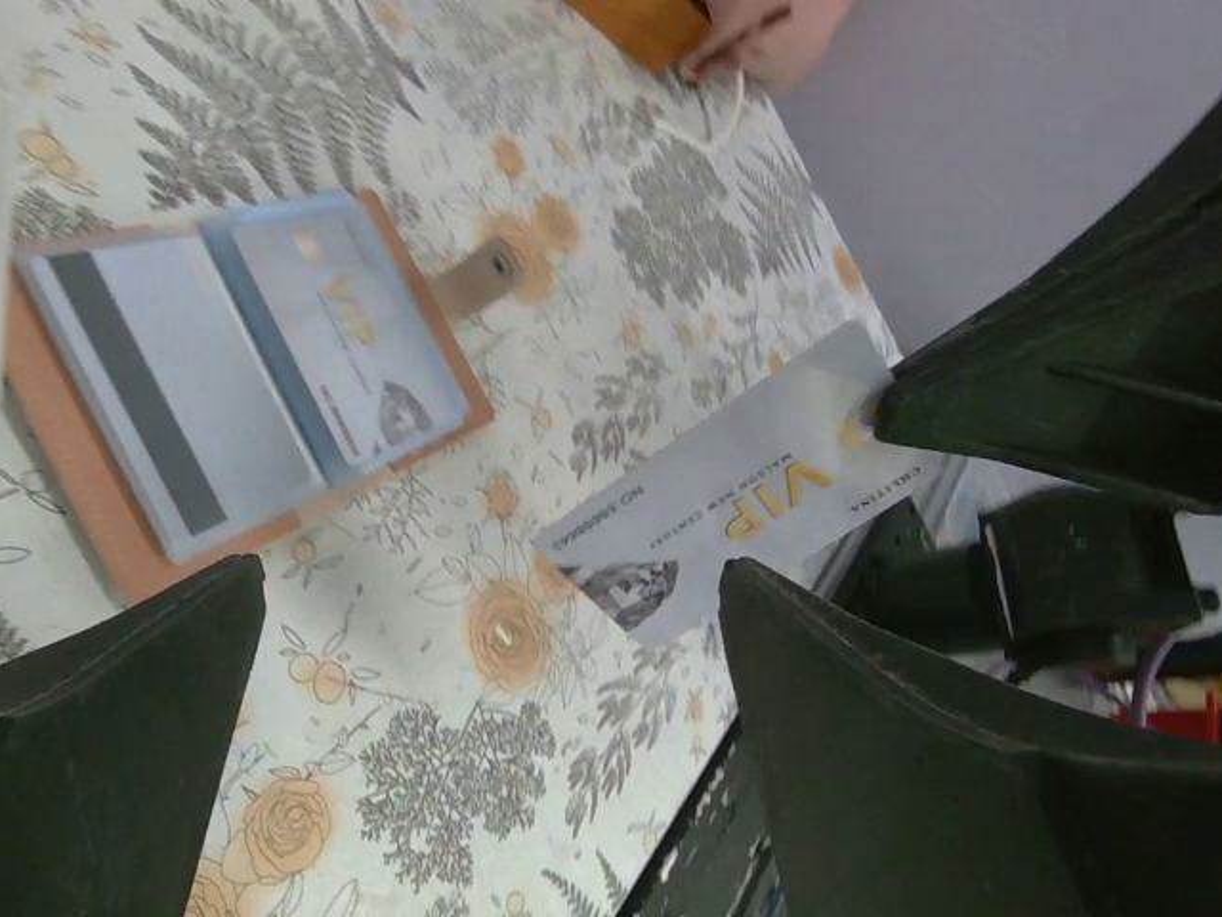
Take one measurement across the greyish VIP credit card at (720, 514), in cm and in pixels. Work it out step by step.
True size ~ 7.5 cm
Endpoints: (596, 599), (868, 414)
Apparent size = sqrt((868 - 596)**2 + (599 - 414)**2) = 329 px
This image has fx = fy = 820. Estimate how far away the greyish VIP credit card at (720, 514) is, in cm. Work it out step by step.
Distance = focal length * true size / apparent size = 820 * 7.5 / 329 = 18.7 cm
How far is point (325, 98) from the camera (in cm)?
32.7
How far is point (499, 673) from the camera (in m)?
0.301
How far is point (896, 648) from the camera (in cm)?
9.8
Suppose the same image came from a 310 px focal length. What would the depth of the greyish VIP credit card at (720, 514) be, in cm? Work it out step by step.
Distance = focal length * true size / apparent size = 310 * 7.5 / 329 = 7.1 cm
